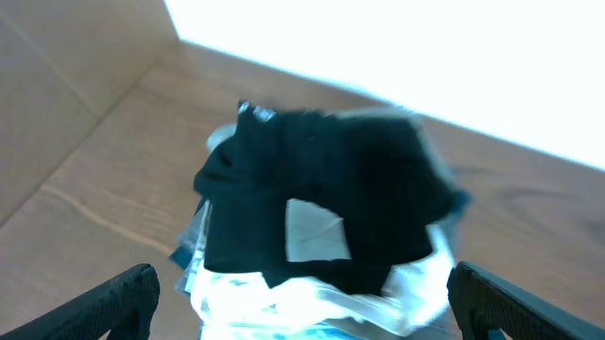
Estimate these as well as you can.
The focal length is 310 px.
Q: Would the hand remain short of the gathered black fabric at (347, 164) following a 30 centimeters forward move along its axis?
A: no
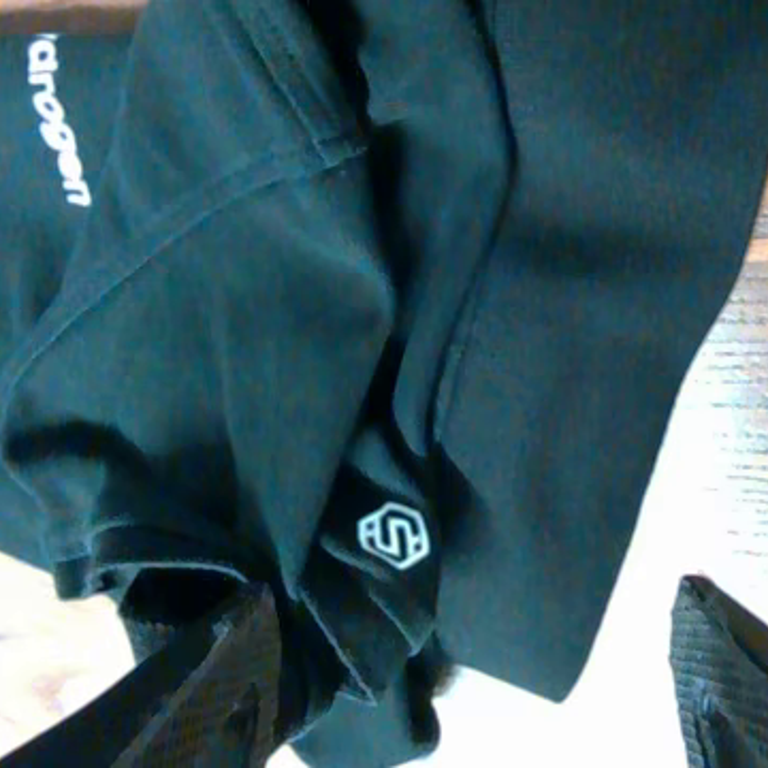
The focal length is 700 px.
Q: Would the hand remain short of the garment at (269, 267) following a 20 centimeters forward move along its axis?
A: no
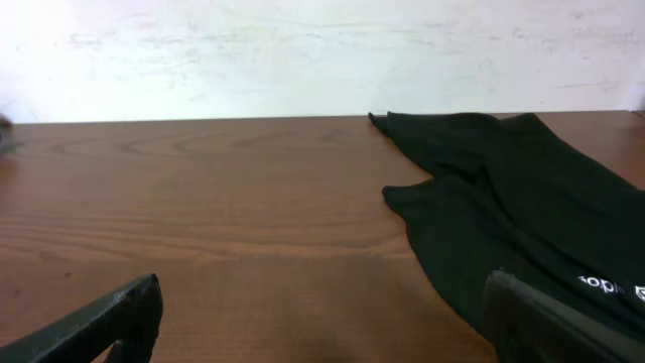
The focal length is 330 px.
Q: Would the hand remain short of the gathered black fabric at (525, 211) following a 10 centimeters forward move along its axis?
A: yes
